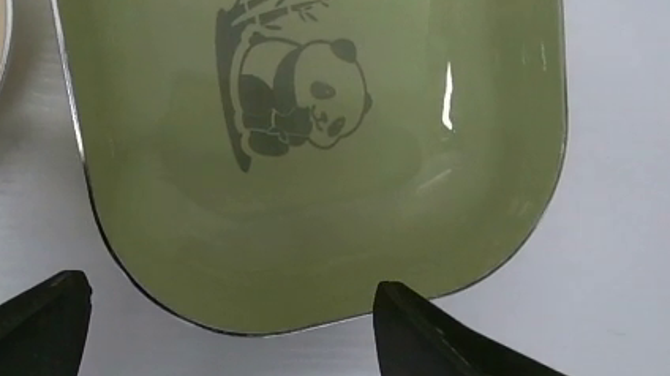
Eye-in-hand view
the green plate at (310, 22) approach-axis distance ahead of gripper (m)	0.091
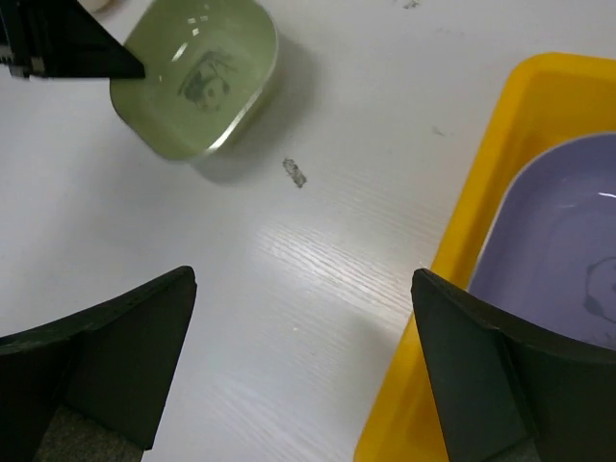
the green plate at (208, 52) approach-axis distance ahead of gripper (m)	0.265
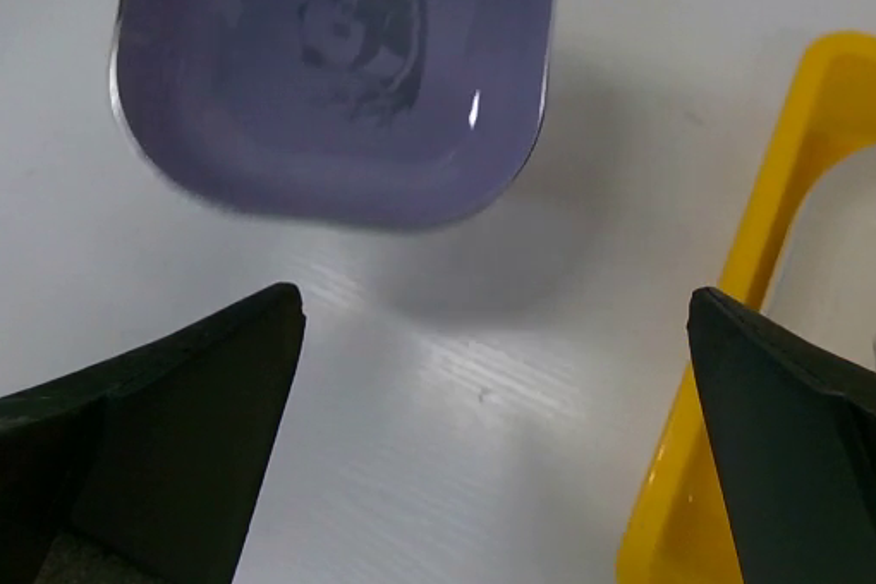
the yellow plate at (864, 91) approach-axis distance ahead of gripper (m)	0.152
